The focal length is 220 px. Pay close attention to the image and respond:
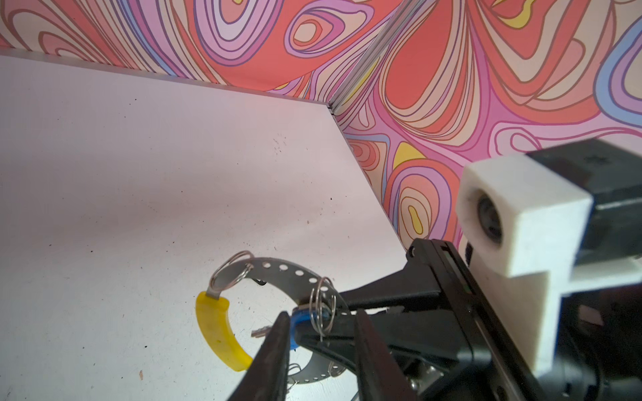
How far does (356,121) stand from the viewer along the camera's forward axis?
0.867 m

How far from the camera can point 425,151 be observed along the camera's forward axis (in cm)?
70.2

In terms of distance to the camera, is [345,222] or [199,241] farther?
[345,222]

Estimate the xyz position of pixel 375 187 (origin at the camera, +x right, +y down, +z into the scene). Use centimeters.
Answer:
(19.9, -3.4, 85.4)

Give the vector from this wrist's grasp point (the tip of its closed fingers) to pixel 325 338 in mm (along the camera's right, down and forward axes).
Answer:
(2, 19, 24)

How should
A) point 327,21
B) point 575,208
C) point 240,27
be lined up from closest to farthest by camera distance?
point 575,208 < point 240,27 < point 327,21

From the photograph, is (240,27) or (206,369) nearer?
(206,369)

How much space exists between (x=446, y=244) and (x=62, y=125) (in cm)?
54.6

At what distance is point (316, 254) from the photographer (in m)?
0.516

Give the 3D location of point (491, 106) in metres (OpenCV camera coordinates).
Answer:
(0.430, -0.215, 0.572)

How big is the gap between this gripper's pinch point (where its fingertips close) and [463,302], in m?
0.078

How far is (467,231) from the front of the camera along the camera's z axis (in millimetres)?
95

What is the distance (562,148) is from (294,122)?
0.673 meters

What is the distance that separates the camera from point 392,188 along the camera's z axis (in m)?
0.803

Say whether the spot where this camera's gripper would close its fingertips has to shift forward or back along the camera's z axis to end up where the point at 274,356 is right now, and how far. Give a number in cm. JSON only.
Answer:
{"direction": "back", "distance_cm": 2.5}

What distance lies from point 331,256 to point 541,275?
1.566 feet

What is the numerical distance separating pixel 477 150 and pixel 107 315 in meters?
0.807

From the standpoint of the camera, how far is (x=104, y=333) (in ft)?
0.910

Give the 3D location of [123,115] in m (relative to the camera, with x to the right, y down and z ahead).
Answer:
(-0.364, -0.139, 0.409)

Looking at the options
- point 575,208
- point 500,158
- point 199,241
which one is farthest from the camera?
point 199,241

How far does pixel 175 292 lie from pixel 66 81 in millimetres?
386

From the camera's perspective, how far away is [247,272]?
110mm

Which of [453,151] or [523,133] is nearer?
[523,133]

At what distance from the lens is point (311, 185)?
61.1 cm

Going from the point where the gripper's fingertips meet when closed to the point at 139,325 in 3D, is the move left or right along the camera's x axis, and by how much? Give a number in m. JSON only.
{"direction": "left", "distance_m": 0.244}

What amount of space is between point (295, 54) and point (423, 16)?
0.389 m

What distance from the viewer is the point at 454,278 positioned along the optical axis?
0.130 m
